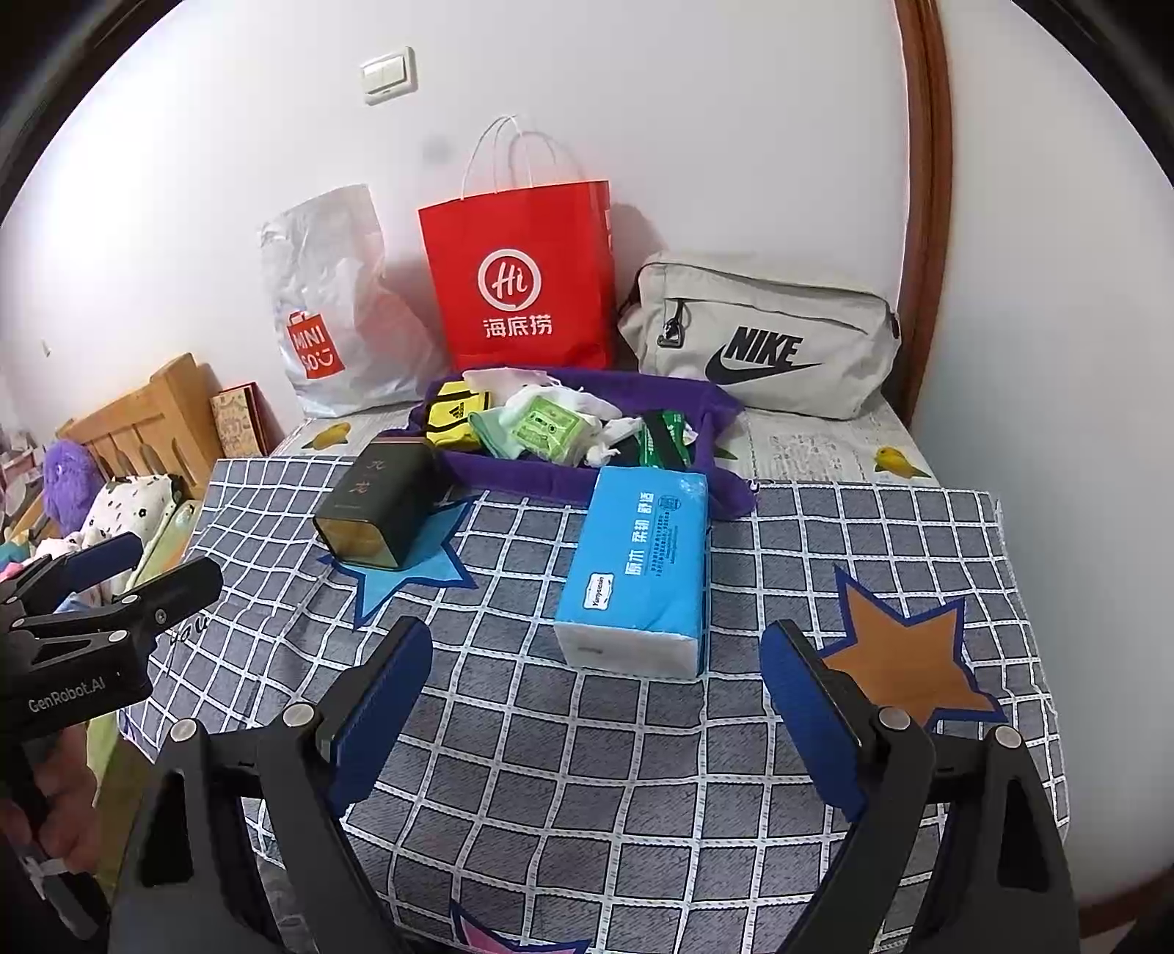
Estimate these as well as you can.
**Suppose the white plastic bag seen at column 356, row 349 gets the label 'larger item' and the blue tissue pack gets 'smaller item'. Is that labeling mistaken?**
no

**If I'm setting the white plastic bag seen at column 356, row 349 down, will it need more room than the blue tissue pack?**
yes

